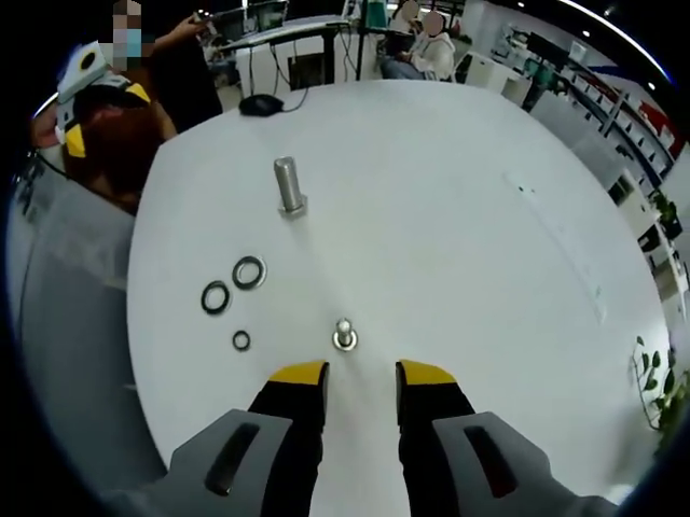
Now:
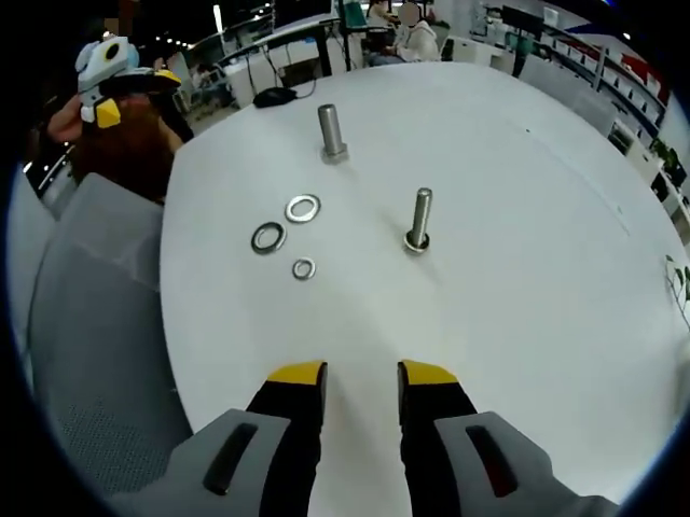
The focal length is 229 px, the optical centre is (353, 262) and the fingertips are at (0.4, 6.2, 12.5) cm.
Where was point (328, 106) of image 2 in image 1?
[286, 160]
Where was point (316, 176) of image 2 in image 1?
[269, 233]
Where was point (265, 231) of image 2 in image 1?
[214, 291]
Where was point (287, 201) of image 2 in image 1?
[236, 262]
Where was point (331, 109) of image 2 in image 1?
[289, 164]
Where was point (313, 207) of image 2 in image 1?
[260, 272]
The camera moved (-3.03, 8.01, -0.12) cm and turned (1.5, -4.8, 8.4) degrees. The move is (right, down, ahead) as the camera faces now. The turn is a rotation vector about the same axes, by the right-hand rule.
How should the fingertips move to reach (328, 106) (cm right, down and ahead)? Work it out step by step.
In image 1: (286, 160)
Lens distortion: too large to triangulate
Depth: about 19.1 cm
Right of the camera: about -2.5 cm
Down from the camera: about -15.7 cm
Offset = (right, down, depth) - fingertips = (-2.5, -15.7, 19.1) - (0.4, 6.2, 12.5) = (-2.9, -21.9, 6.6) cm
Between the fingers? no
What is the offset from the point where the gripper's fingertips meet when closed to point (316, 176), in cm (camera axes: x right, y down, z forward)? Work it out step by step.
In image 1: (269, 233)
Lens distortion: small
Corrected for the turn = (269, 233) rotated by (-1.5, 4.8, -8.4) degrees = (287, 251)
Shift in y = 251 - 176 = 75 px
Pixels from centre = 251 - 262 = -11 px
Depth = (focal length * move down - pixels from centre * move ahead) / shift = (229 * 8.01 - (-11) * (-0.12)) / 75 = (1834.29 - 1.32) / 75 = 1832.97 / 75 = 24.4 cm
Right of the camera: about -4.2 cm
Down from the camera: about -9.8 cm
Offset = (right, down, depth) - fingertips = (-4.2, -9.8, 24.4) - (0.4, 6.2, 12.5) = (-4.6, -16.0, 11.9) cm
Between the fingers? no
